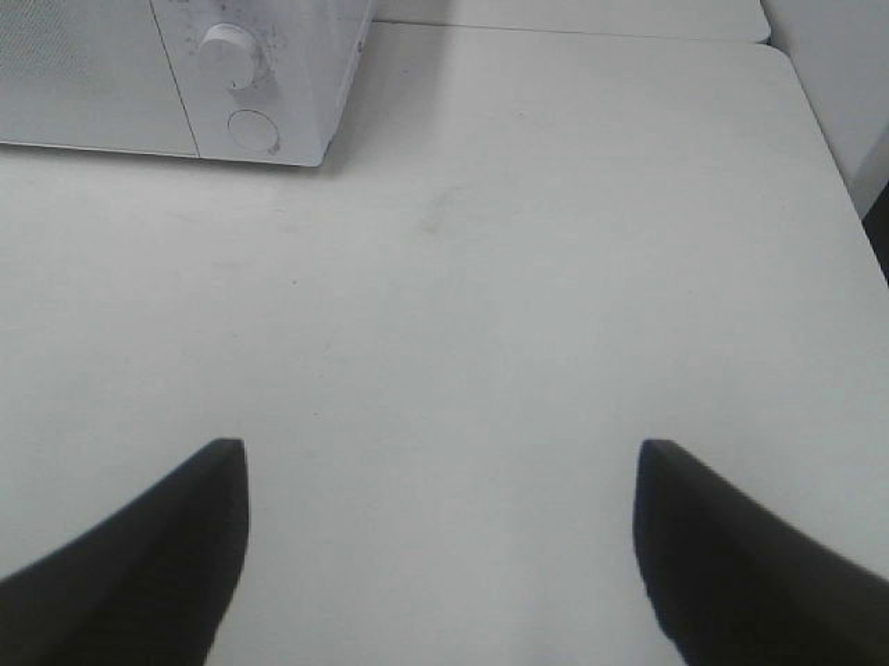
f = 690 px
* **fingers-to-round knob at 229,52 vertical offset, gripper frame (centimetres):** up: 6.6
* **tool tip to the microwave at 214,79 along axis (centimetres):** 37.3
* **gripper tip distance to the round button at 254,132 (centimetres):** 43.3
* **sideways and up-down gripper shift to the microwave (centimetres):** left: 14.0 / up: 4.9
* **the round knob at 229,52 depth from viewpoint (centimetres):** 43.3
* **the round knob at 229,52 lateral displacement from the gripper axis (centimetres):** left: 12.5
